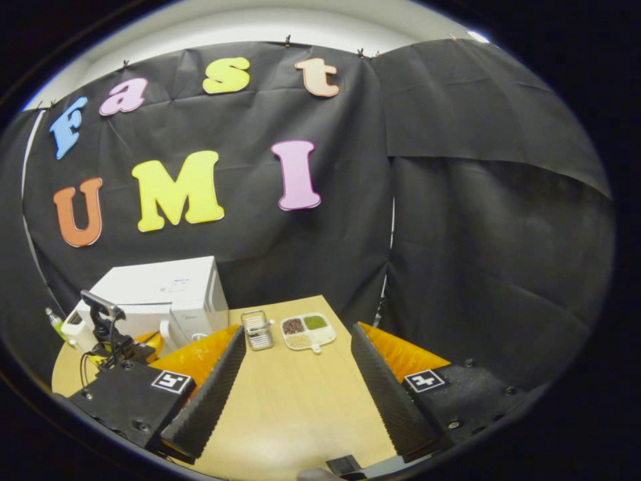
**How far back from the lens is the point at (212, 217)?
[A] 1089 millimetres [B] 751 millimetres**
[B] 751 millimetres

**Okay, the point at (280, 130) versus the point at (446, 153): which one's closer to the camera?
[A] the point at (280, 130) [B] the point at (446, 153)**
[B] the point at (446, 153)

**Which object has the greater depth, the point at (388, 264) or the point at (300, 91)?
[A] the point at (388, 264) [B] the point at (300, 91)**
[A] the point at (388, 264)

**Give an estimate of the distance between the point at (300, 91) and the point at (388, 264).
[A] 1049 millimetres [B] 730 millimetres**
[A] 1049 millimetres

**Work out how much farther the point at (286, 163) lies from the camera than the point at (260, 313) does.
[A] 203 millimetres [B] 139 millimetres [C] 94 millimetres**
[B] 139 millimetres

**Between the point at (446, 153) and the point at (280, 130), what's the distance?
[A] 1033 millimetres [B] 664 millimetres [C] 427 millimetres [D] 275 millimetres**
[B] 664 millimetres

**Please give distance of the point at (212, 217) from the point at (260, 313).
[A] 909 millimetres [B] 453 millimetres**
[B] 453 millimetres

